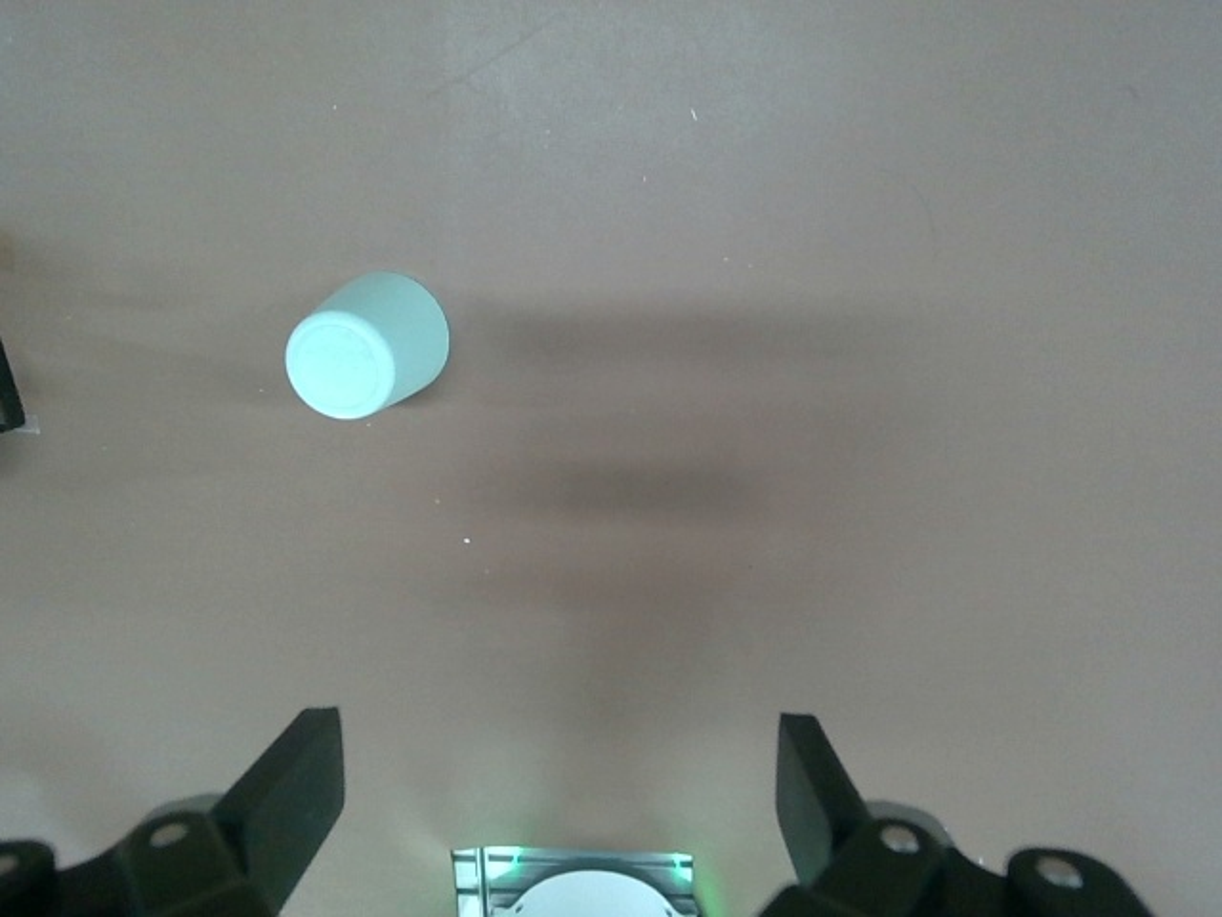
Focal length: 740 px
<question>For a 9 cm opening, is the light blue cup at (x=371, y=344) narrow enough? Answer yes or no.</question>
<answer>yes</answer>
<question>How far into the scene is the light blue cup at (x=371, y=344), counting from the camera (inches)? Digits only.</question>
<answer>14.5</answer>
